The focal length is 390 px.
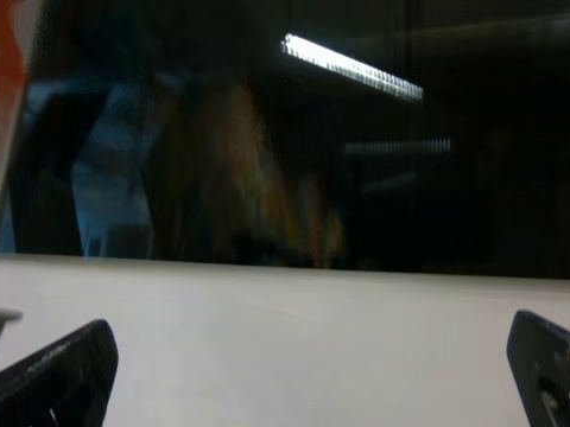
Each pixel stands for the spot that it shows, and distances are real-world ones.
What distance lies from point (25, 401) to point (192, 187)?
723mm

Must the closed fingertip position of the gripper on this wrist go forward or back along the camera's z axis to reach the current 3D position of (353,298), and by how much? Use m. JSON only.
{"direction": "forward", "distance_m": 0.546}

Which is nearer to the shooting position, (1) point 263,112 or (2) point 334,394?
(2) point 334,394

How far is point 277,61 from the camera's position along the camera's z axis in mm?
733

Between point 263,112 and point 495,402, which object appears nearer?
point 495,402

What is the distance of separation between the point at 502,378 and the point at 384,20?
0.618m

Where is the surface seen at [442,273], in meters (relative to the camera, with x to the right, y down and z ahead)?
(0.254, 0.097, 0.608)

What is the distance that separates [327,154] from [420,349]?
1.180 ft

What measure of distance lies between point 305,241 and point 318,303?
109 millimetres

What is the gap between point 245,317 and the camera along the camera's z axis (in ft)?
2.289

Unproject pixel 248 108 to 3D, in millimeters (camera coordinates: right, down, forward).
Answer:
(-69, -203, 747)

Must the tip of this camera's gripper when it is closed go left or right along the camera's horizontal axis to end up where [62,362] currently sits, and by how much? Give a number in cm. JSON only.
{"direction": "left", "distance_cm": 4.9}

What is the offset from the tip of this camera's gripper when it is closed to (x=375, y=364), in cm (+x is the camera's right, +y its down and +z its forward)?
(14.3, 21.0, 52.1)

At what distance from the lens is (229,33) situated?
0.773 metres

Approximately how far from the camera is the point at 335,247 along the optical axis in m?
0.668

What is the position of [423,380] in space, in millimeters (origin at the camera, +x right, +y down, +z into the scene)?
(217, 261, 590)

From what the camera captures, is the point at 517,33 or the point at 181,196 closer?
the point at 517,33

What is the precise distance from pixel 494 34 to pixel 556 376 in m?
0.687

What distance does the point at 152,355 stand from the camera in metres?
0.747

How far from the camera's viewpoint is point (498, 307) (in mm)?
566

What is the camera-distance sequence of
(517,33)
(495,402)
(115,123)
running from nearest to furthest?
1. (495,402)
2. (517,33)
3. (115,123)

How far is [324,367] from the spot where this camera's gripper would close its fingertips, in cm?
59.4

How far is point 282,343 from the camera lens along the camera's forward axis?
26.41 inches

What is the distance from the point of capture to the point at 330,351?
2.106 feet

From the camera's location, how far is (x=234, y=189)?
742mm

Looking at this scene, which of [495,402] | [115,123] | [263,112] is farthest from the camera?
[115,123]

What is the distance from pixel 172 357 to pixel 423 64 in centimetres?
69.5
